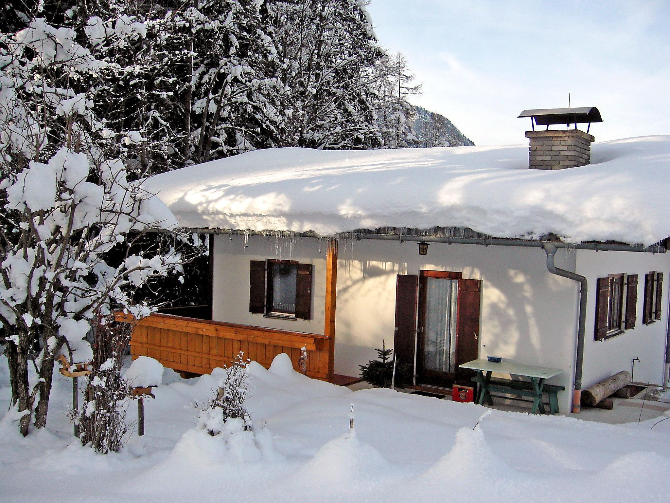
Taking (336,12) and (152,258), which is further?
(336,12)

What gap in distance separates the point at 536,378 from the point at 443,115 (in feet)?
98.4

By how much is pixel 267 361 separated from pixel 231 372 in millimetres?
3193

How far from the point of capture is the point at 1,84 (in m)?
6.79

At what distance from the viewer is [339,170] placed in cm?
920

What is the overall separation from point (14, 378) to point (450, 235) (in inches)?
183

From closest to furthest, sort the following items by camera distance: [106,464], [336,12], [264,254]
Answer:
1. [106,464]
2. [264,254]
3. [336,12]

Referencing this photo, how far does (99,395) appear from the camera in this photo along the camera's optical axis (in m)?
5.10

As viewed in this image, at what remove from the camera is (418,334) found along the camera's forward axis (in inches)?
338

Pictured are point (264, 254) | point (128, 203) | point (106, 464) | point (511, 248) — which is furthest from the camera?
point (264, 254)

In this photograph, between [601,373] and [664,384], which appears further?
[664,384]

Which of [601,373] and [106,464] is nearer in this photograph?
[106,464]

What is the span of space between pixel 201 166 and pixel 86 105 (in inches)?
183

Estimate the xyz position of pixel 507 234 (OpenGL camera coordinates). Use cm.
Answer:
(180, 18, -620)

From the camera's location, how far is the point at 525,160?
8.95 metres

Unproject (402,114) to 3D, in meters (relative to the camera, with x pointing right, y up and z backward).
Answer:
(2.44, 4.94, -21.41)

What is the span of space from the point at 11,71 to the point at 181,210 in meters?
2.84

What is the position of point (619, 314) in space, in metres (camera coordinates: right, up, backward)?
(4.32, -0.96, -9.02)

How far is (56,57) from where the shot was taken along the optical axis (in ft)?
25.4

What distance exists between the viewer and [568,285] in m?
7.44

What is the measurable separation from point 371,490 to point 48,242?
3.68 metres

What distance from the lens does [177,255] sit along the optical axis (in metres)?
6.62

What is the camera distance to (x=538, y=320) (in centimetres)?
761
